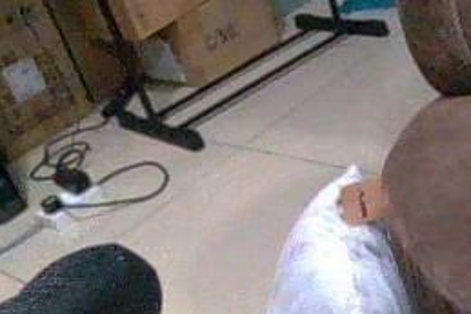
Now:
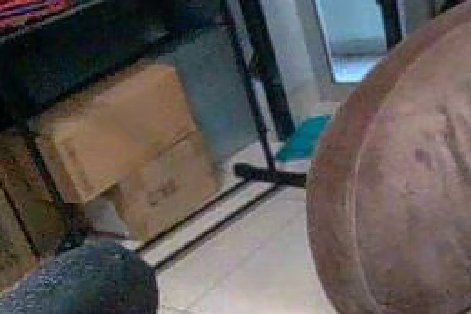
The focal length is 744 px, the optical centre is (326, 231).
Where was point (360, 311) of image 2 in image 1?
[449, 60]
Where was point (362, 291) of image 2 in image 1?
[453, 33]
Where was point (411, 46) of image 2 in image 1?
out of view
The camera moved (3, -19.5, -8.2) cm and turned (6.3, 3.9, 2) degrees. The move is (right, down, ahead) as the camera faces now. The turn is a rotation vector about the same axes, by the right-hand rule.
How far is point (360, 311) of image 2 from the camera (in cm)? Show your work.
Same point in image 1: (449, 60)
Lens distortion: small
With the camera's turn undone = (449, 60) rotated by (-6.3, -3.9, -2) degrees = (391, 142)
Shift in y = 142 − 311 = -169 px
Pixels from centre = 142 − 231 = -89 px
Depth = (focal length × move down − pixels from centre × move ahead) ÷ shift = (744 × (-19.5) − (-89) × (-8.2)) ÷ (-169) = (-14508 − 729.8) ÷ (-169) = -15237.8 ÷ (-169) = 90.2 cm
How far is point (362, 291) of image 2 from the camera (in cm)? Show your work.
Same point in image 1: (453, 33)
Lens distortion: small
With the camera's turn undone = (453, 33) rotated by (-6.3, -3.9, -2) degrees = (394, 117)
Shift in y = 117 − 291 = -174 px
Pixels from centre = 117 − 231 = -114 px
Depth = (focal length × move down − pixels from centre × move ahead) ÷ shift = (744 × (-19.5) − (-114) × (-8.2)) ÷ (-174) = (-14508 − 934.8) ÷ (-174) = -15442.8 ÷ (-174) = 88.8 cm
